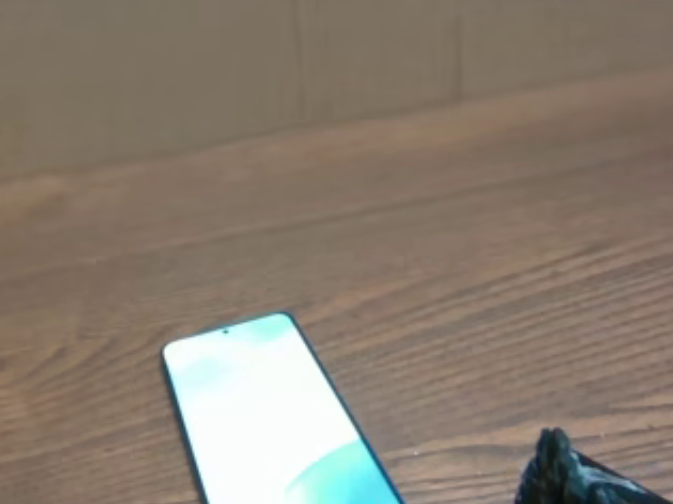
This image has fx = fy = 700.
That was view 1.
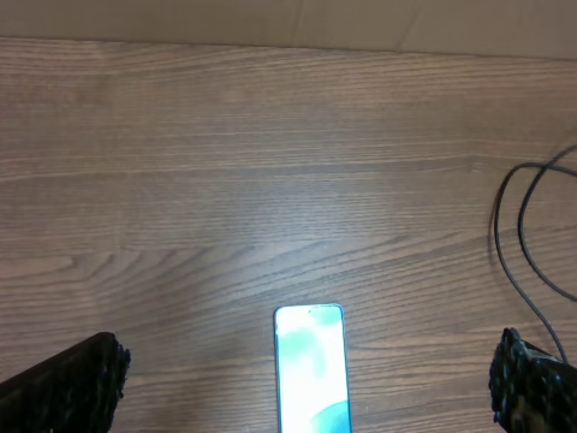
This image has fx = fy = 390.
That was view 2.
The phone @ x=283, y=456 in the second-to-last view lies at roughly 30.8 centimetres from the camera.
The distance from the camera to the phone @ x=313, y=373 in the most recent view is 41.8 centimetres.
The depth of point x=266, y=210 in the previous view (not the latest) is 51.2 centimetres.
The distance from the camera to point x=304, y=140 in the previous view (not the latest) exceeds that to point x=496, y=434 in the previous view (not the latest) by 28.9 centimetres.
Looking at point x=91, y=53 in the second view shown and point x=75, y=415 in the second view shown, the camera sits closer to point x=75, y=415 in the second view shown.
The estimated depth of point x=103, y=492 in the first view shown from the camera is 30.0 centimetres.
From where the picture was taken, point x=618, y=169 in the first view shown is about 54.0 centimetres away.
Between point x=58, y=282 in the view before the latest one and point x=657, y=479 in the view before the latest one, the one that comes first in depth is point x=657, y=479 in the view before the latest one.
